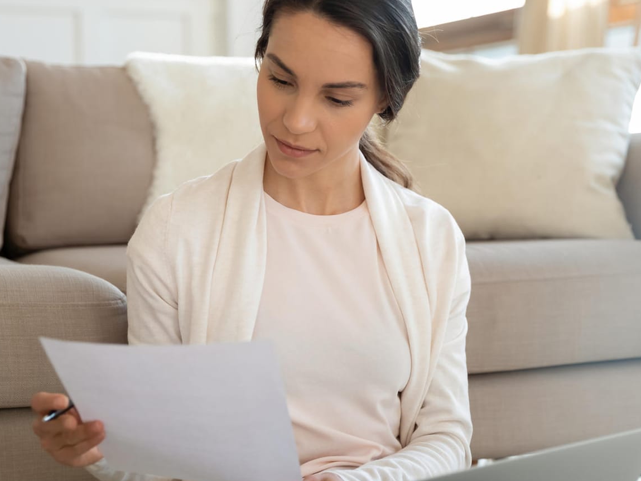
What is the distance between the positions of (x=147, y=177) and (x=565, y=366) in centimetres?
95

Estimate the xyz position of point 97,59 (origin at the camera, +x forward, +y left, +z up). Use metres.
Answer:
(3.85, 0.94, 0.76)

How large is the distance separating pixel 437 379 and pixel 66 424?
17.0 inches

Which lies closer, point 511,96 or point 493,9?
point 511,96

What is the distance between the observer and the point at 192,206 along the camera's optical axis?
1.01m

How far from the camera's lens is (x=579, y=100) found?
1946mm

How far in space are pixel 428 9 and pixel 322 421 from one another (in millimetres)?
3255

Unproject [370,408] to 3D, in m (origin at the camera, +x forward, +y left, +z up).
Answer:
(0.99, -0.05, -0.18)

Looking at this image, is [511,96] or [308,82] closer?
[308,82]

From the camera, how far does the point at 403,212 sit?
1083mm

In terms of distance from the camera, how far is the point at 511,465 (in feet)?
2.14

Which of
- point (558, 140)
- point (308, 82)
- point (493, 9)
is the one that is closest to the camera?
point (308, 82)

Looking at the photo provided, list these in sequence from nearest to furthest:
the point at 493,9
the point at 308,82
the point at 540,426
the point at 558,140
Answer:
the point at 308,82 < the point at 540,426 < the point at 558,140 < the point at 493,9

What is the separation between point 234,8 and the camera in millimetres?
4003

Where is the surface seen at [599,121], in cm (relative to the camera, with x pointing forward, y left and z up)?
(193, -58, 25)

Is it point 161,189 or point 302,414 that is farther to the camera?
point 161,189

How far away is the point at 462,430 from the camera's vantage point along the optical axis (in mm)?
1013

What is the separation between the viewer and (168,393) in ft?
2.28

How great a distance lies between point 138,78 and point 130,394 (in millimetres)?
1430

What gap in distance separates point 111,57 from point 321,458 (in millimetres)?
3192

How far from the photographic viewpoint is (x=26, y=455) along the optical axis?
121 centimetres

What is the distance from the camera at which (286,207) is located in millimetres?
1056

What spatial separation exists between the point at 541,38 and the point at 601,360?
183cm
